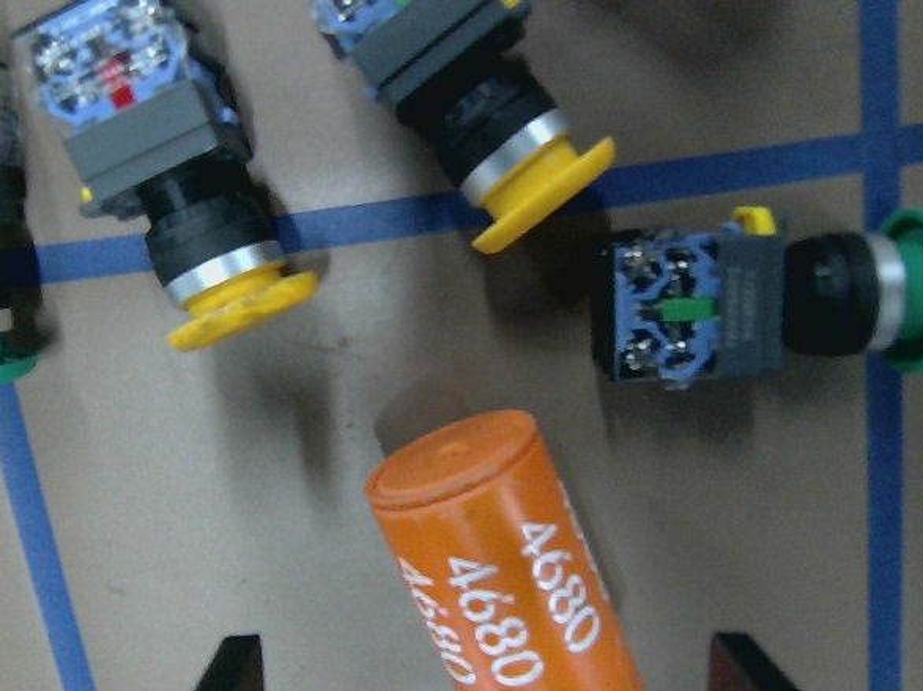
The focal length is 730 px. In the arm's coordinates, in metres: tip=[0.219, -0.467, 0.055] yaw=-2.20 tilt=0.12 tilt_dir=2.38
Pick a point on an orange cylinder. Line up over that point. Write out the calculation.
Orange cylinder: at (471, 507)
Spot straight below the gripper: (487, 632)
Offset right in the image ≈ -0.004 m
Offset up in the image ≈ 0.029 m
Image right, in the arm's axes = (cos(yaw), sin(yaw)) = (cos(-2.20), sin(-2.20)) = (-0.589, -0.808)
Image up, in the arm's axes = (-sin(yaw), cos(yaw)) = (0.808, -0.589)
Move = offset right * image right + offset up * image up = -0.004 * (-0.589, -0.808) + 0.029 * (0.808, -0.589) = (0.026, -0.014) m
New position = tip + move = (0.219, -0.467) + (0.026, -0.014) = (0.245, -0.481) m
Distance to move = sqrt(0.026^2 + (-0.014)^2) = 0.030 m
Lined up to begin with (within 0.02 m)? 0.030 >= 0.02, so no
